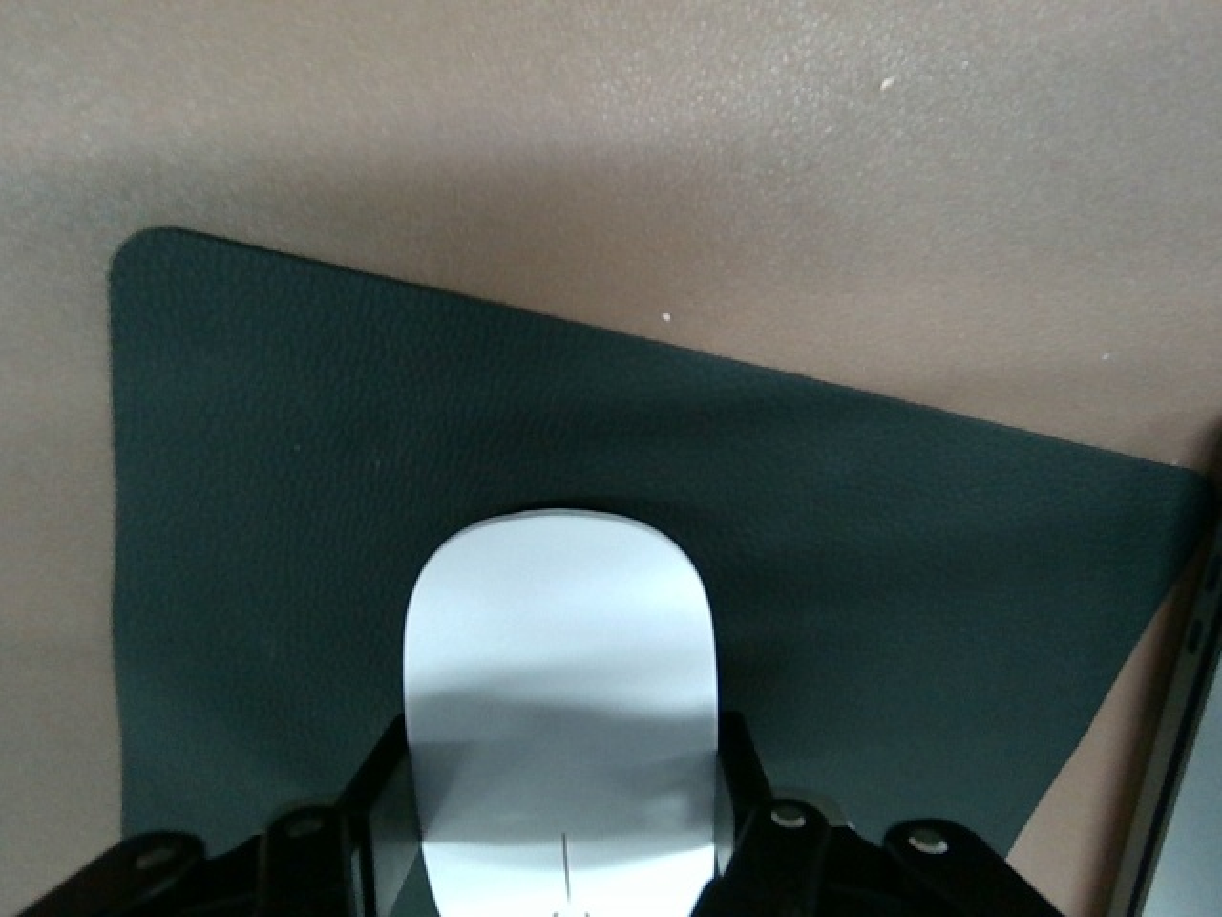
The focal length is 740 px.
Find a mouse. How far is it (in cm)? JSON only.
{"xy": [562, 686], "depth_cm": 13.7}
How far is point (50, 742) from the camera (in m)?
0.163
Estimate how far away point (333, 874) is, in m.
0.098
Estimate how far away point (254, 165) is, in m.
0.120
